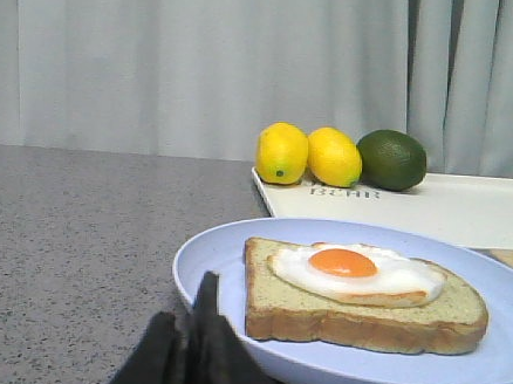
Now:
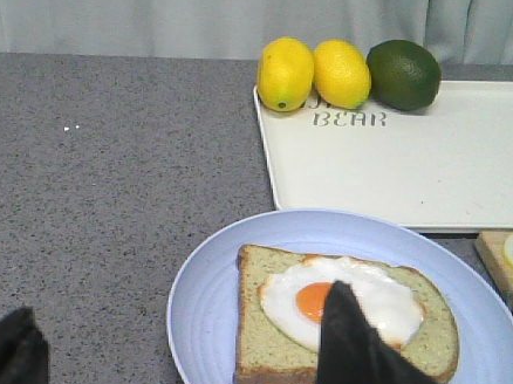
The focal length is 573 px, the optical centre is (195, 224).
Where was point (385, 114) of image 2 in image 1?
[378, 192]
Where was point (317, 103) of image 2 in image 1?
[313, 183]
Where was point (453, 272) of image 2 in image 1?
[468, 263]
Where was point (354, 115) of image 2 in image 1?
[348, 191]
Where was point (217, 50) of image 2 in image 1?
[216, 152]
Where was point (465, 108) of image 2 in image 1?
[453, 193]
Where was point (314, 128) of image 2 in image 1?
[311, 195]
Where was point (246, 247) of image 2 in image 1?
[253, 239]
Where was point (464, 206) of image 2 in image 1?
[467, 244]
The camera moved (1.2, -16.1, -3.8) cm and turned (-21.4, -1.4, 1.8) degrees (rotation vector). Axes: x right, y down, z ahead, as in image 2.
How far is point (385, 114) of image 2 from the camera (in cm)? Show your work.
Match in image 1: (378, 192)
Lens distortion: small
With the camera's turn undone = (378, 192) rotated by (21.4, 1.4, -1.8) degrees = (408, -47)
Disparity in y = -47 - 114 = -161 px
Pixels from centre = -47 - 224 = -271 px
Depth = (focal length * move down - pixels from centre * move ahead) / disparity = (573 * (-16.1) - (-271) * (-3.8)) / (-161) = (-9225.3 - 1029.8) / (-161) = -10255.1 / (-161) = 63.7 cm
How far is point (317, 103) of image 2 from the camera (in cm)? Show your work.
Match in image 1: (313, 183)
Lens distortion: small
With the camera's turn undone = (313, 183) rotated by (21.4, 1.4, -1.8) degrees = (336, -55)
Disparity in y = -55 - 103 = -158 px
Pixels from centre = -55 - 224 = -279 px
Depth = (focal length * move down - pixels from centre * move ahead) / disparity = (573 * (-16.1) - (-279) * (-3.8)) / (-158) = (-9225.3 - 1060.2) / (-158) = -10285.5 / (-158) = 65.1 cm
